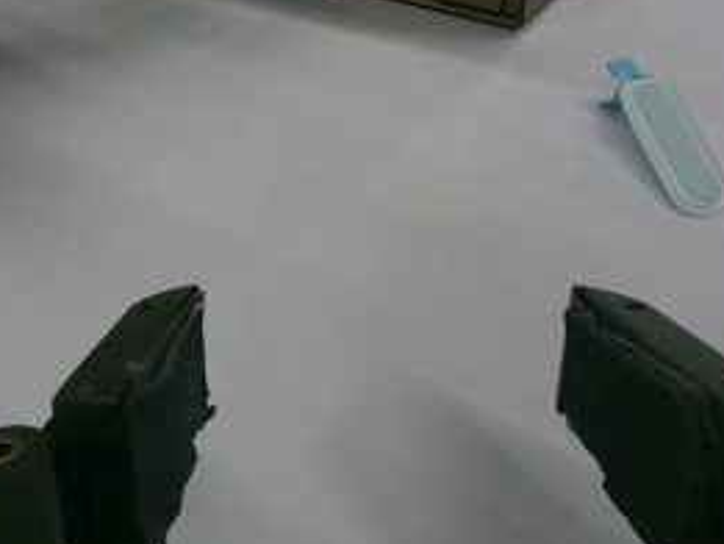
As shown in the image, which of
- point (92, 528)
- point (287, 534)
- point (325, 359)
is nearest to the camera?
point (92, 528)

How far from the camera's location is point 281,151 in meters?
0.191

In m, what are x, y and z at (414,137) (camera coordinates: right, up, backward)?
(0.016, 0.041, -0.188)

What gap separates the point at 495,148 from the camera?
0.181 m

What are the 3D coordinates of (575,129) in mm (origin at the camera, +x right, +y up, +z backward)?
(63, 42, -183)

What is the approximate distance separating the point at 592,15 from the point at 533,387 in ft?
0.499

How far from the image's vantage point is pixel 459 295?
14.9 cm

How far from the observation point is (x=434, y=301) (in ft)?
0.488

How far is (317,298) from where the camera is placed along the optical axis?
0.153 metres

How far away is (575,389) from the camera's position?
9.6cm

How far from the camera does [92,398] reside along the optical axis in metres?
0.063

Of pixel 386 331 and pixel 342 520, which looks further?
pixel 386 331

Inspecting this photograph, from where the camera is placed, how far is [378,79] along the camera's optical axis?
209 mm

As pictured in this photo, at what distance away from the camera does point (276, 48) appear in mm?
230

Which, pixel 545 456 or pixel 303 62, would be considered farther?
pixel 303 62

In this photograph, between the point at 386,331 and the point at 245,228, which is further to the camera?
the point at 245,228

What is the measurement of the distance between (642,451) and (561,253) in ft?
0.264

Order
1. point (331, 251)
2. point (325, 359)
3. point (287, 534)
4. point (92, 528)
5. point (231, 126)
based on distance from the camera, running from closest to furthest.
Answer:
point (92, 528)
point (287, 534)
point (325, 359)
point (331, 251)
point (231, 126)

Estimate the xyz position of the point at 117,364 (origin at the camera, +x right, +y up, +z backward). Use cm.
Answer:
(-2.9, -1.1, -7.0)

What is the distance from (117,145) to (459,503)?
0.160 meters

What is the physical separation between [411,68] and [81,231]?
122 millimetres

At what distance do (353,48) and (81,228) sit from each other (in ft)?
0.380

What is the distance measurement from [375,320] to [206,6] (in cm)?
18.1
